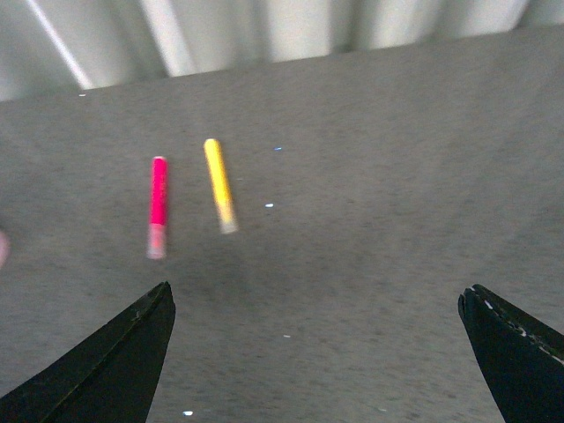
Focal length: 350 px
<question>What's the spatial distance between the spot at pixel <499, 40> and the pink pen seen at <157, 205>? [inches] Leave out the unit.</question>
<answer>22.1</answer>
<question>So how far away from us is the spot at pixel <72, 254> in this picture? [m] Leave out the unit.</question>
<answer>0.376</answer>
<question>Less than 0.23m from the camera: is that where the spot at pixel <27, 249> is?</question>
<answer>No.</answer>
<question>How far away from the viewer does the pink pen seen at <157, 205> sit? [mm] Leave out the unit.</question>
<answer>392</answer>
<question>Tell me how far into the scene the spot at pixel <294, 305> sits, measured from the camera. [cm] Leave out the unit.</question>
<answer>33.2</answer>
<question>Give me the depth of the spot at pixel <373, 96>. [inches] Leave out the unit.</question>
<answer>19.0</answer>
